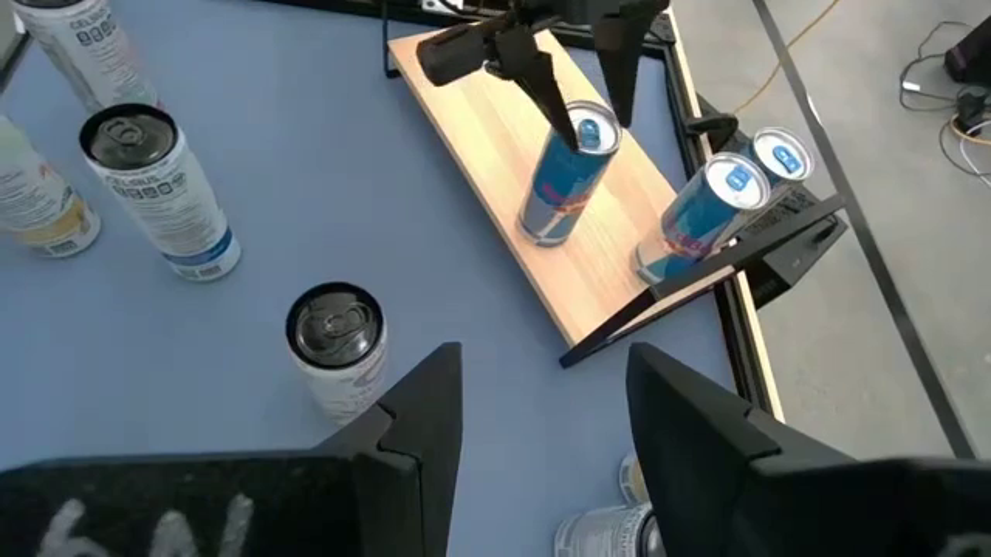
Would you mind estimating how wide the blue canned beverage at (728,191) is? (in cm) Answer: 4.5 cm.
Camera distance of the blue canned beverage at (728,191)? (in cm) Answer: 37.4 cm.
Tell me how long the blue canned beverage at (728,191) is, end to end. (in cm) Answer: 13.6 cm.
